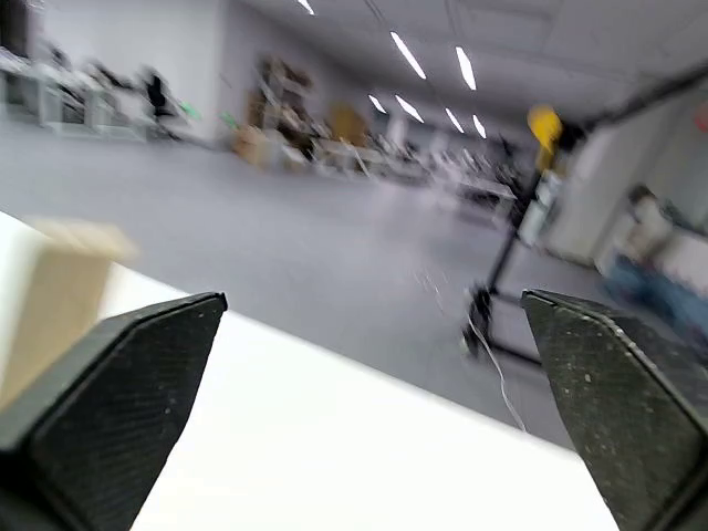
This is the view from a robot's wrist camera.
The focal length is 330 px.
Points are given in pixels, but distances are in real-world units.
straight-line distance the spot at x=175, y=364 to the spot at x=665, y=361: 9.5 cm
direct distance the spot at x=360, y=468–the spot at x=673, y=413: 34.7 cm
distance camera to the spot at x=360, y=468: 34.7 cm
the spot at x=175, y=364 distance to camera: 7.4 cm
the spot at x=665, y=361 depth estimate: 5.7 cm
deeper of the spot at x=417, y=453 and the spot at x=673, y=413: the spot at x=417, y=453
